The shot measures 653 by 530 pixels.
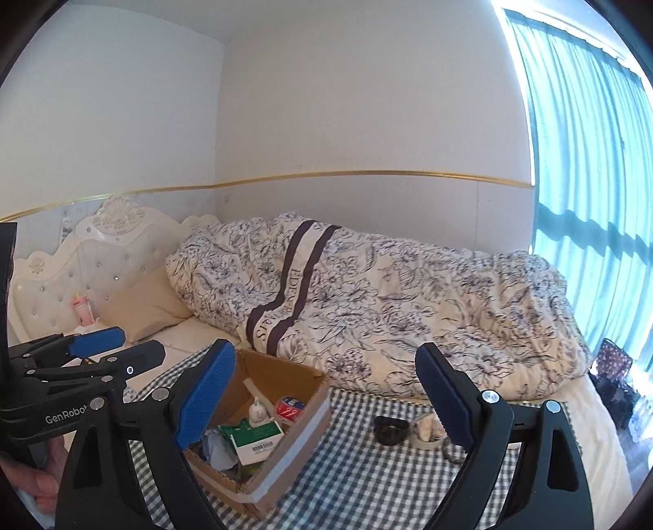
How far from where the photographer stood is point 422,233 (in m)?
1.216

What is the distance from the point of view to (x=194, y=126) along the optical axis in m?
1.426

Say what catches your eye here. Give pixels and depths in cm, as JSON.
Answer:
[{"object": "green-and-white carton", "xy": [256, 440], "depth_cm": 34.6}, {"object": "open cardboard box", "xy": [285, 457], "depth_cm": 28.7}]

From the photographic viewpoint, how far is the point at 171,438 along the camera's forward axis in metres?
0.055

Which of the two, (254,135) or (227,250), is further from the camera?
(254,135)

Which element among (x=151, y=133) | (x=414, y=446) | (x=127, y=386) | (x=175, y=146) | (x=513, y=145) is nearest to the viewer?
(x=414, y=446)

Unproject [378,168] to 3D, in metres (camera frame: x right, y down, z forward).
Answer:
(0.276, -0.556, 1.231)

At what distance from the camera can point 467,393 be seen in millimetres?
77

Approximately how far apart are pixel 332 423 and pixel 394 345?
24.9 cm

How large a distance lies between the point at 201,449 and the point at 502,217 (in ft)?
4.778

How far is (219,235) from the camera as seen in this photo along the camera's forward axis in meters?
1.063

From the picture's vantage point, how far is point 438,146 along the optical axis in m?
1.070

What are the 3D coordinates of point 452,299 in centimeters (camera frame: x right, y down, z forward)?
(38.2, 7.9, 69.2)

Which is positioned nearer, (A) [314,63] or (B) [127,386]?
(B) [127,386]

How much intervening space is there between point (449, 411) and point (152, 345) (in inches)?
6.87

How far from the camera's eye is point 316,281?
2.918ft

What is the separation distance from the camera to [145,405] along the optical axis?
65 millimetres

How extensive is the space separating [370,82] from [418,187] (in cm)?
68.1
